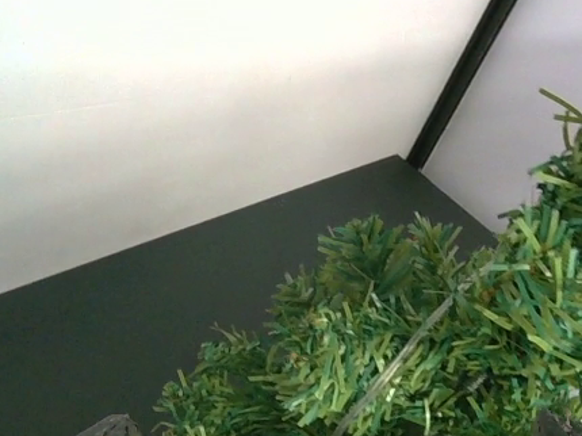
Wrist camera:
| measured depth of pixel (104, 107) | 467mm |
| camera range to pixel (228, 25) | 497mm |
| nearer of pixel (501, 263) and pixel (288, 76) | pixel (501, 263) |
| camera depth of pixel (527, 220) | 150mm |
